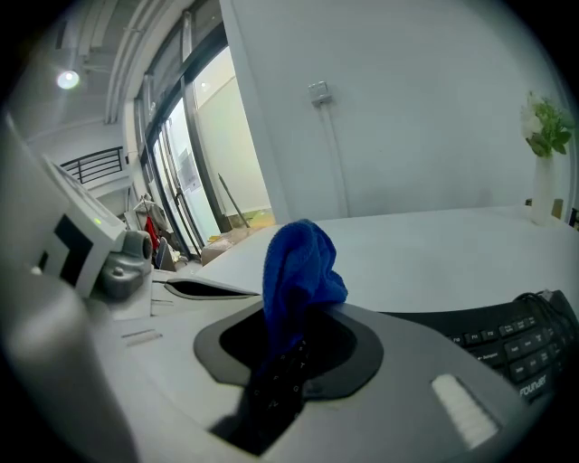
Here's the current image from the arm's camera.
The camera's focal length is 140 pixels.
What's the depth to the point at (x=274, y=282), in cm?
I'd estimate 7.5 cm.

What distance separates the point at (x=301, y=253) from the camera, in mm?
I'd estimate 82 mm.

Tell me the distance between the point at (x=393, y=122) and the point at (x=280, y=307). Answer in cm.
Around 64.9 cm.

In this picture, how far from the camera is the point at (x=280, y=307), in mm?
Roughly 78 mm from the viewpoint.

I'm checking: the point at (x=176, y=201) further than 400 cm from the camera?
No

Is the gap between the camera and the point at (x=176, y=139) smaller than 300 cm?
Yes

